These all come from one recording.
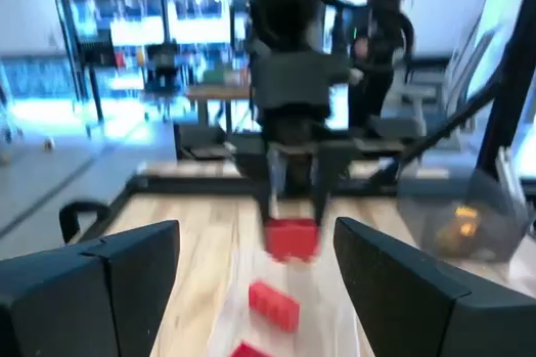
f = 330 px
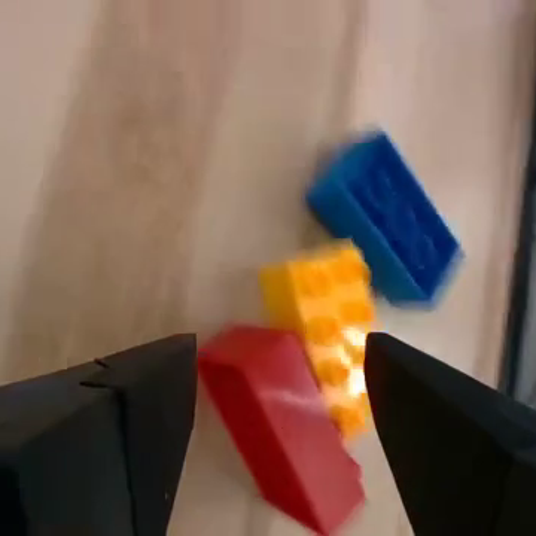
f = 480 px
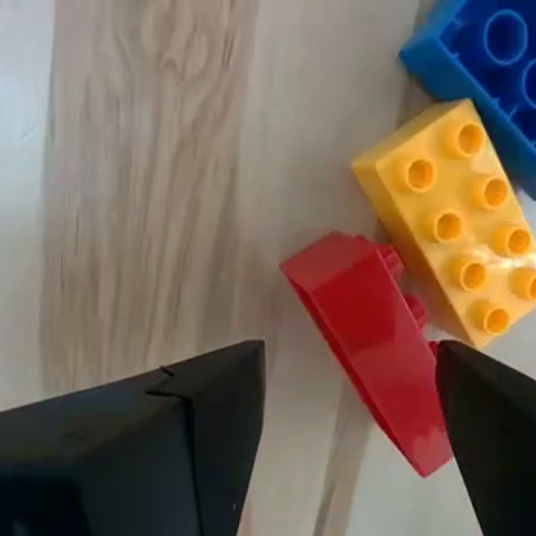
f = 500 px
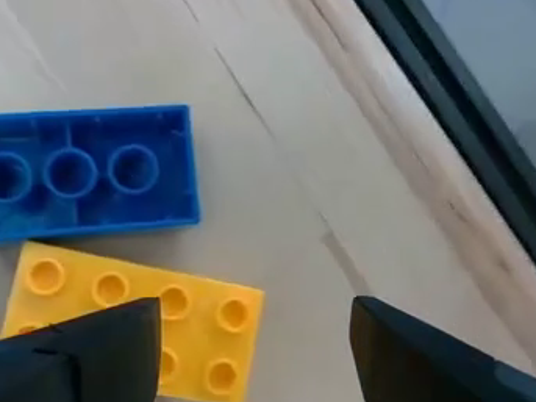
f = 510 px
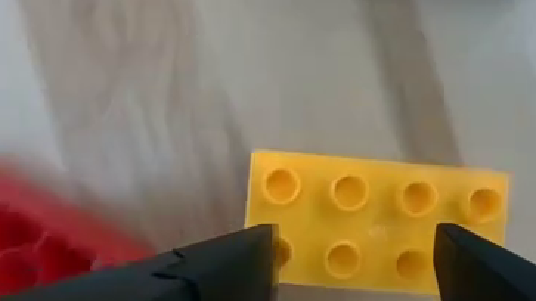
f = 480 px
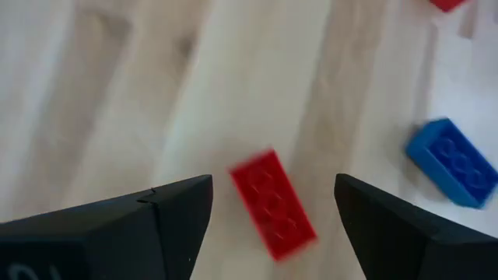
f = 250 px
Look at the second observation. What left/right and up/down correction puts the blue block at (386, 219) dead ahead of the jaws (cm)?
Right by 4.3 cm, up by 1.4 cm
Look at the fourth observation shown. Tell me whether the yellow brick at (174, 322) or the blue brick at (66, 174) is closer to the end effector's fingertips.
The yellow brick
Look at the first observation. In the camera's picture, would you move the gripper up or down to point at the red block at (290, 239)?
Down
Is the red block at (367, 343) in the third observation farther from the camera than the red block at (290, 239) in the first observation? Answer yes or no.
No
